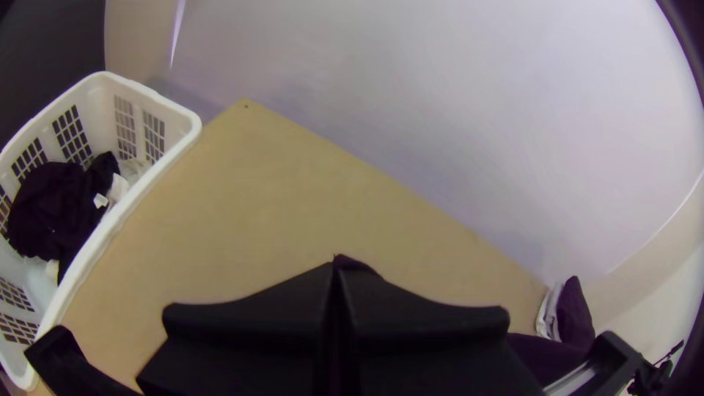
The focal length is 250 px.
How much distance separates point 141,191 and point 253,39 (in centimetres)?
45.2

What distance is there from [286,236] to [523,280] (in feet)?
2.14

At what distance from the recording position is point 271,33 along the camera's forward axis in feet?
1.58

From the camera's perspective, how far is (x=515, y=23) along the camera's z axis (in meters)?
0.31

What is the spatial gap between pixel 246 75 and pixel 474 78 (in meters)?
0.55

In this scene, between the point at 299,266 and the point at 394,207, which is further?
the point at 394,207

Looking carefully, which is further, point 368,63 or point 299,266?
point 368,63

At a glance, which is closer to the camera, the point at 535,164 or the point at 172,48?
the point at 535,164

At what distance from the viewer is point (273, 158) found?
0.41 metres

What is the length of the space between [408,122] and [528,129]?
0.30 meters

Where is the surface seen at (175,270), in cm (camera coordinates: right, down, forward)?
(-18.8, 8.0, 24.9)

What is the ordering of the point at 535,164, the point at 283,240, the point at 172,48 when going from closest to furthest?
the point at 283,240 → the point at 535,164 → the point at 172,48

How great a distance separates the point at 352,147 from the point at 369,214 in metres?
0.26

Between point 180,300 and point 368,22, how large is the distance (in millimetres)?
568

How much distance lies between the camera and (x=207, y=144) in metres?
0.37

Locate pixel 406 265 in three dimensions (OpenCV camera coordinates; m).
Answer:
(0.120, 0.105, 0.400)

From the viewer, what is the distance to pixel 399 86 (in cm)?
49.7

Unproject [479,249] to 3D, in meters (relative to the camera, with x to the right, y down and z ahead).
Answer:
(0.340, 0.110, 0.518)

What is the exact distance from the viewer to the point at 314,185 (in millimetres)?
416

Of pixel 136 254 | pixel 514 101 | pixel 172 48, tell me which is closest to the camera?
pixel 136 254

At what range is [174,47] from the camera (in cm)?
55.4

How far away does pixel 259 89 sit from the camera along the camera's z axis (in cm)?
59.3

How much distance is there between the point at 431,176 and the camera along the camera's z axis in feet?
2.04
